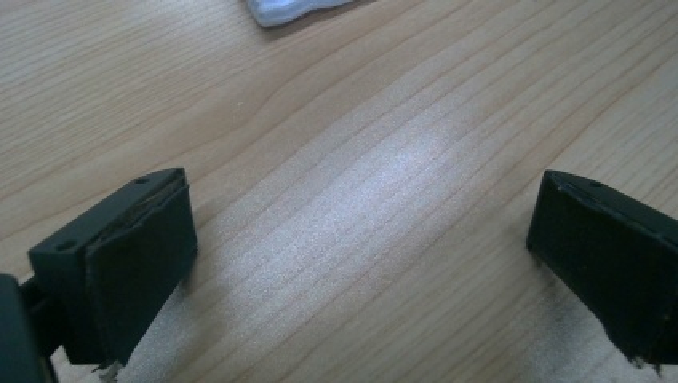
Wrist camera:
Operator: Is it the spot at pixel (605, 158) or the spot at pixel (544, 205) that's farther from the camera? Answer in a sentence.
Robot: The spot at pixel (605, 158) is farther.
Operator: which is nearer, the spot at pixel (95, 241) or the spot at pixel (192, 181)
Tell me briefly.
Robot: The spot at pixel (95, 241), by the look of it.
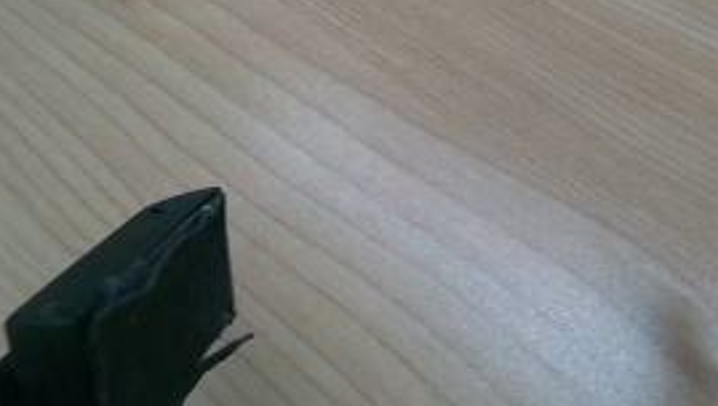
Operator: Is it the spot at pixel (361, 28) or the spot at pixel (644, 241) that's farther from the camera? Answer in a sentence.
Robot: The spot at pixel (361, 28) is farther.
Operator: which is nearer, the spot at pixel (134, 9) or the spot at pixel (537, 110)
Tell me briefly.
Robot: The spot at pixel (537, 110), by the look of it.
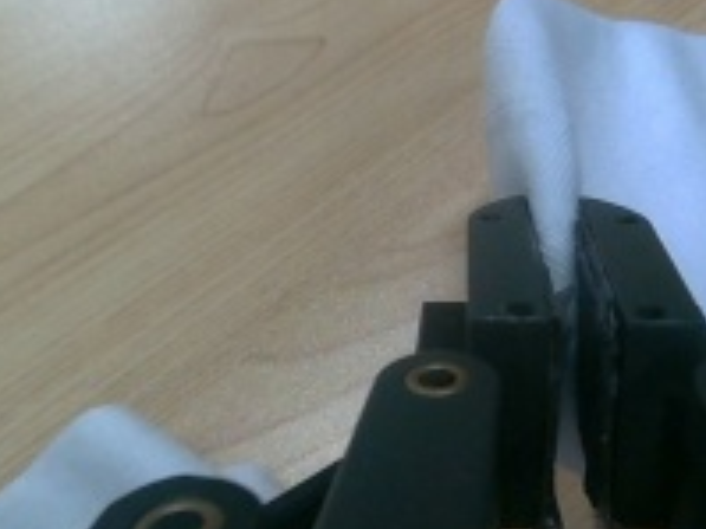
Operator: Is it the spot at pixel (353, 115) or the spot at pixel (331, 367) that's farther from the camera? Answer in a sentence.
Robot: The spot at pixel (353, 115) is farther.
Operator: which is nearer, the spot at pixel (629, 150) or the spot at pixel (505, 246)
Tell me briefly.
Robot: The spot at pixel (505, 246), by the look of it.
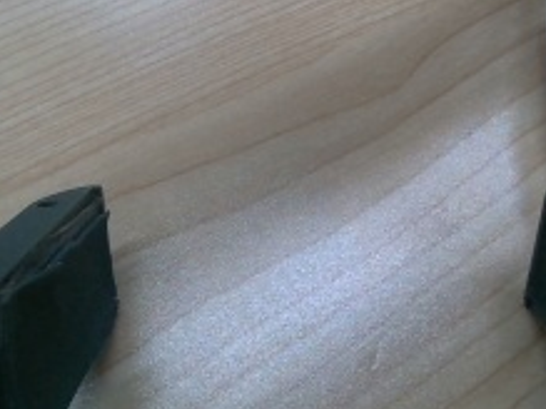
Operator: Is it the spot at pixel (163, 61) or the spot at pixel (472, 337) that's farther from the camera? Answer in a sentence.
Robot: The spot at pixel (163, 61) is farther.
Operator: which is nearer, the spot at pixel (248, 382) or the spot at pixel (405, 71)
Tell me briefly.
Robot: The spot at pixel (248, 382), by the look of it.
